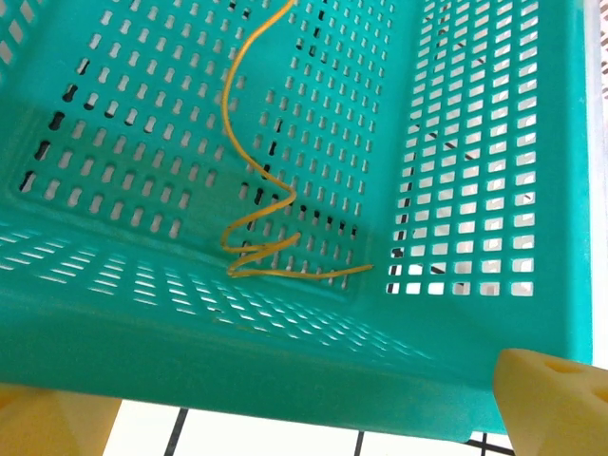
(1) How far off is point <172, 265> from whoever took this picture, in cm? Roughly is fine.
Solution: 17 cm
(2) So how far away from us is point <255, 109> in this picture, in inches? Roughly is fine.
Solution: 8 in
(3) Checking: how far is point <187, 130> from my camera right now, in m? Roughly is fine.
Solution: 0.19 m
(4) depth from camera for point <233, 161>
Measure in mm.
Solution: 198 mm
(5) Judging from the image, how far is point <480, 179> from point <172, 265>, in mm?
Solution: 157 mm
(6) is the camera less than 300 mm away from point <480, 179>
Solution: yep
